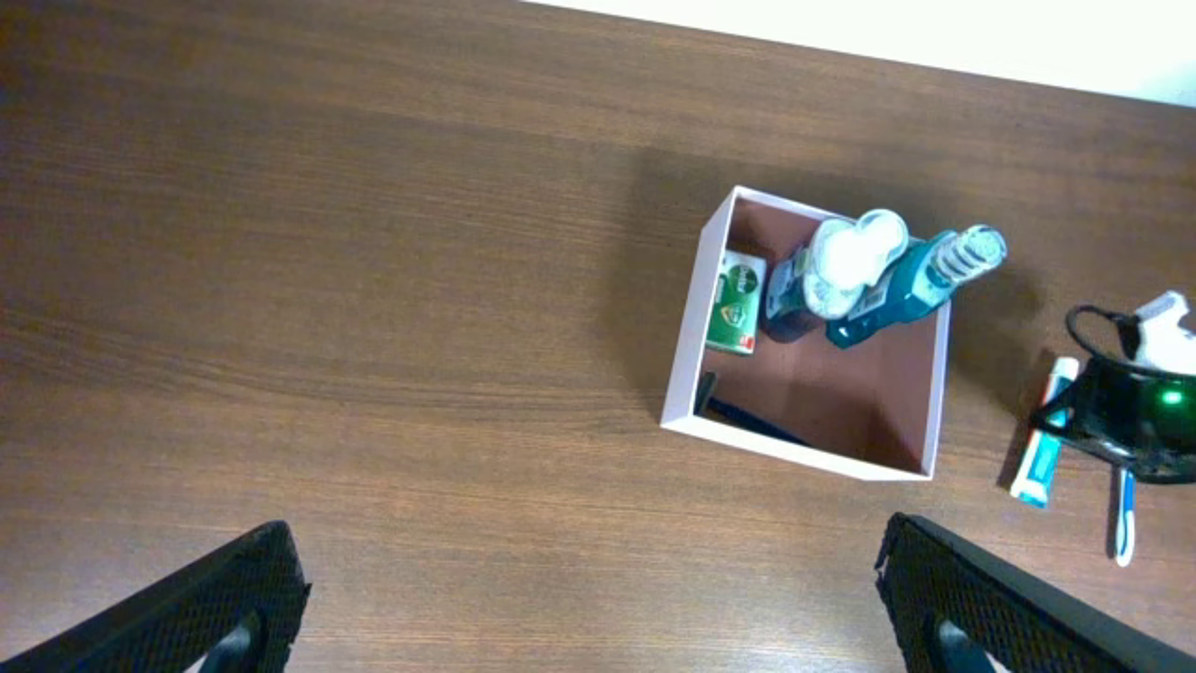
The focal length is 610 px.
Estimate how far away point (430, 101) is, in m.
0.57
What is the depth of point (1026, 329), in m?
0.59
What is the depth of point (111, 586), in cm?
44.7
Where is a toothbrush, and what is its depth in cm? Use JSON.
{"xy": [1124, 558], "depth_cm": 54.5}
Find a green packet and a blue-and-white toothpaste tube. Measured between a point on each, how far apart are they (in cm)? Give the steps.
Green packet: at (740, 268), depth ≈ 53.7 cm
Blue-and-white toothpaste tube: at (1036, 473), depth ≈ 54.8 cm
Difference in the image plane ≈ 33.1 cm
Depth difference = 54.8 - 53.7 = 1.1 cm
Total distance = √(difference in the image plane² + depth difference²) = √(33.1² + 1.1²) = 33.1 cm
